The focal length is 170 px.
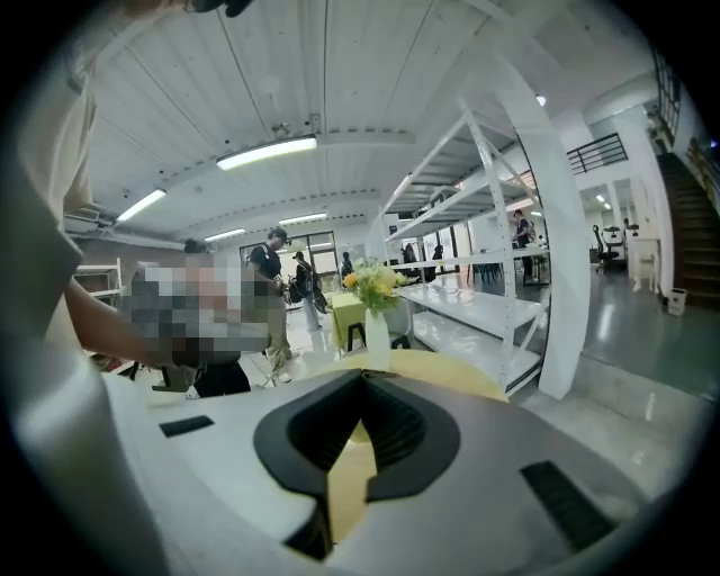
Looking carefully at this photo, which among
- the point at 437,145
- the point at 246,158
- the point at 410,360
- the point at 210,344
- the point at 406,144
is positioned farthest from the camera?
the point at 406,144

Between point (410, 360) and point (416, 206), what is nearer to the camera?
point (410, 360)

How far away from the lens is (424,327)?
2.068 meters

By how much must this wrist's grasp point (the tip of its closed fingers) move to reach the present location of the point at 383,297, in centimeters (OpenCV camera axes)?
(6.7, -1.1, 35.8)

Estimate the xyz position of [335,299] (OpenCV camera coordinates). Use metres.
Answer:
(-0.267, 0.182, 1.767)

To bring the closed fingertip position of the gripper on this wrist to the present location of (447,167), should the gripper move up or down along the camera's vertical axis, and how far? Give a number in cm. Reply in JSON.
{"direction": "up", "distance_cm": 111.5}

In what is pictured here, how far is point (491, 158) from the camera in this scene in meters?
0.643

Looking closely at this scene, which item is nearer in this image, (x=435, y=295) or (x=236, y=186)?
(x=435, y=295)

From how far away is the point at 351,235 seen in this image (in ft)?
16.570

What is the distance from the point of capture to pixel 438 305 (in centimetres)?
145.7

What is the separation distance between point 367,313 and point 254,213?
440.0cm

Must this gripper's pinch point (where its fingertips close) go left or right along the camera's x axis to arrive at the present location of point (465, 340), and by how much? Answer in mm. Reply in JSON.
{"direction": "right", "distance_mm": 1069}

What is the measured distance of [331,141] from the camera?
71.82 inches

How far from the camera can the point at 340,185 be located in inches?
132.87

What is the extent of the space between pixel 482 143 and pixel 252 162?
2906 mm

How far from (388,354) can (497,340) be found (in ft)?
5.023

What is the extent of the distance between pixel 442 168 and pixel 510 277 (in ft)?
3.901

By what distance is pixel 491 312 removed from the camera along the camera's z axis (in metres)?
1.043

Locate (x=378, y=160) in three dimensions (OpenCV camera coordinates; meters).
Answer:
(0.309, -2.172, 2.631)

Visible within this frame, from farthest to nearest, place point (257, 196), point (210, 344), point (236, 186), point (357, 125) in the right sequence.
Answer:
point (257, 196)
point (236, 186)
point (357, 125)
point (210, 344)

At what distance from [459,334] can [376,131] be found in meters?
2.820

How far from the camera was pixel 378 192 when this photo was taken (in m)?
3.929

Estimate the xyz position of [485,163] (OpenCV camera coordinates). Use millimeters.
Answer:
(658, -630, 669)

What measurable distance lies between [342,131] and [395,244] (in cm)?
443.8

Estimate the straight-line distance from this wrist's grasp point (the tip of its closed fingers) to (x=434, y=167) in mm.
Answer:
1731

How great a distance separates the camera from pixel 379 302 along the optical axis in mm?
461
